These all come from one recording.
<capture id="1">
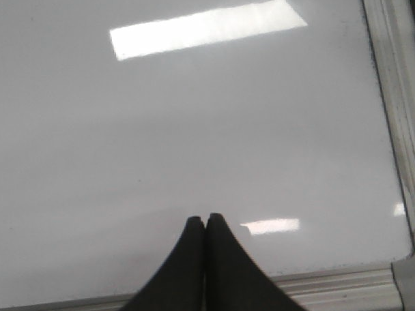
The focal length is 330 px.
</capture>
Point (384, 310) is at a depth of 13.9cm.
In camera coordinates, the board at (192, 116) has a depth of 16.5cm.
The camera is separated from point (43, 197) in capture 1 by 16.2cm.
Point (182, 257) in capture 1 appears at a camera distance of 8.6cm.
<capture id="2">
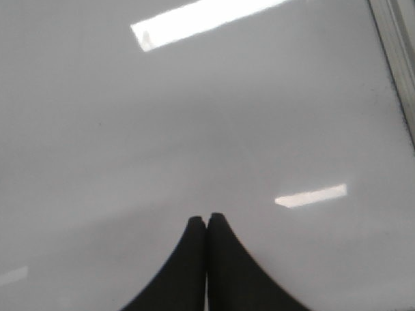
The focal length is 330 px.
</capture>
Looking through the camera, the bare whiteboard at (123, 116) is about 19.6cm away.
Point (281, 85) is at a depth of 18.5cm.
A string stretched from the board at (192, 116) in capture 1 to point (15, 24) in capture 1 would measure 10.2cm.
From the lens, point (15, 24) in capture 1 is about 17.0cm away.
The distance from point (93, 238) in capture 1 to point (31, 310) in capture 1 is 4.0cm.
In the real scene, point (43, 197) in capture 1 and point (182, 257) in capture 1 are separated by 10.5cm, point to point.
